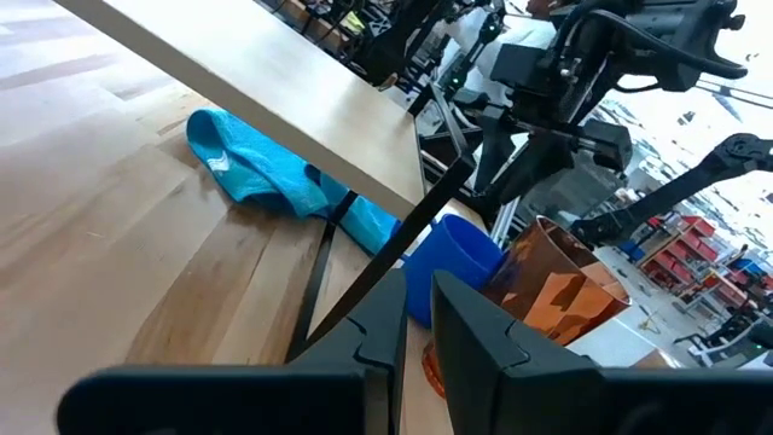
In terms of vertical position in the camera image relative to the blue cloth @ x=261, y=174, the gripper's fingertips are further down.
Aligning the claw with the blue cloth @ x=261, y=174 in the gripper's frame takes 132 mm to the left and 30 mm down.
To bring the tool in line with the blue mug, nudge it right.
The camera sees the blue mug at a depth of 364 mm.
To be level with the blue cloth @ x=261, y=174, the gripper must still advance 266 mm.
